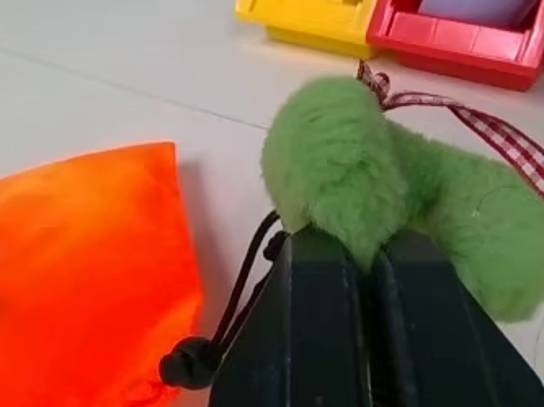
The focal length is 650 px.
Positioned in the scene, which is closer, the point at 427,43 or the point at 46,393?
the point at 46,393

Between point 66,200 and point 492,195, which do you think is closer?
point 492,195

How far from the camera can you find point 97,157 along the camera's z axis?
357 millimetres

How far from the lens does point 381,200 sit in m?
0.089

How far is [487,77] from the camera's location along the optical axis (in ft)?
1.380

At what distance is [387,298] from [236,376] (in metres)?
0.020

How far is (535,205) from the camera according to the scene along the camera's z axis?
4.44 inches

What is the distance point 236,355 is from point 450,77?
403mm

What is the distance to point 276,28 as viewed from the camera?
0.504 meters

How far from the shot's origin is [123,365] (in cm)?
24.2

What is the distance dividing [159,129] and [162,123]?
0.033 feet

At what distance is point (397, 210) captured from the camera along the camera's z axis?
9.0 cm

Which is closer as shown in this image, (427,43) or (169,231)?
(169,231)

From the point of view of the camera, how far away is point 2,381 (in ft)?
0.780

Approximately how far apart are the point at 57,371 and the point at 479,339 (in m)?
0.205

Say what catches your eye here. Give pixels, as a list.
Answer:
- green fuzzy tag [407,190]

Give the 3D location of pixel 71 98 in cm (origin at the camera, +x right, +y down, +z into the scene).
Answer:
(-14.9, -7.8, 48.2)

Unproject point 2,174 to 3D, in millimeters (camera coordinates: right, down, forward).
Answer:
(-166, -18, 399)
